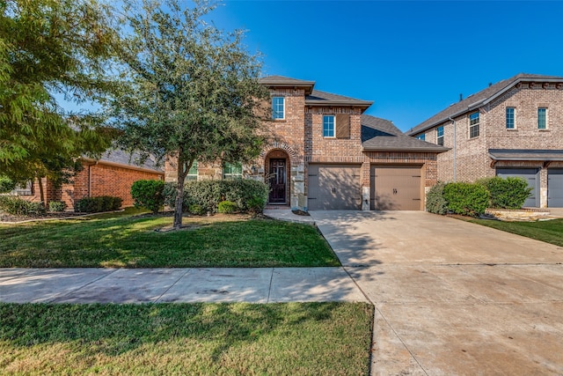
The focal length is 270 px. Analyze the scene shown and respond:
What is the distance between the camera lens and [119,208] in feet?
47.6

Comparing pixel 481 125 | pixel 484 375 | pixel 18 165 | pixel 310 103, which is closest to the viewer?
pixel 484 375

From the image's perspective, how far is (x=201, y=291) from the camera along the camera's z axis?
3797 millimetres

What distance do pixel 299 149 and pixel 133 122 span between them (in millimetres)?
7226

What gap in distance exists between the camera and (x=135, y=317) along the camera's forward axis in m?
3.00

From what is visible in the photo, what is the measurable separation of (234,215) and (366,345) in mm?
8215

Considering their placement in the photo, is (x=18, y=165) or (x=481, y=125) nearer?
(x=18, y=165)

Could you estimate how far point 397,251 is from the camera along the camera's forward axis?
616 centimetres

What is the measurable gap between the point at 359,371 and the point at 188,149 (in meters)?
6.07

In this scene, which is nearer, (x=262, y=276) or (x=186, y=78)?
(x=262, y=276)

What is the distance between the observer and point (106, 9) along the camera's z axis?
450cm

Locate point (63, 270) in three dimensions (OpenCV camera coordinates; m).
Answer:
(-3.81, 1.45, 4.72)

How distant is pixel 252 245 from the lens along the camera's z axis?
6238mm

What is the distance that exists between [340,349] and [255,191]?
856 cm

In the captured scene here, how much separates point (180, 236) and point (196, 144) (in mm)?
2338

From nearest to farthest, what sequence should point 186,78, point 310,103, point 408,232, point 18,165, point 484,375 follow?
point 484,375 → point 18,165 → point 186,78 → point 408,232 → point 310,103

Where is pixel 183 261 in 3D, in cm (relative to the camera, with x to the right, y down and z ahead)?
(-189, 141, 520)

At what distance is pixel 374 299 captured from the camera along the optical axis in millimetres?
3572

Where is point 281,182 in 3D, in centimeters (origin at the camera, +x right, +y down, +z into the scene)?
(2, -26, 1345)

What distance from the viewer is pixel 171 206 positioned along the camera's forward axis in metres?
11.4

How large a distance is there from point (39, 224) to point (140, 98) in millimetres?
7101

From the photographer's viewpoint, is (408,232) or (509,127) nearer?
(408,232)

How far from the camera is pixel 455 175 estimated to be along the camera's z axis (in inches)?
667
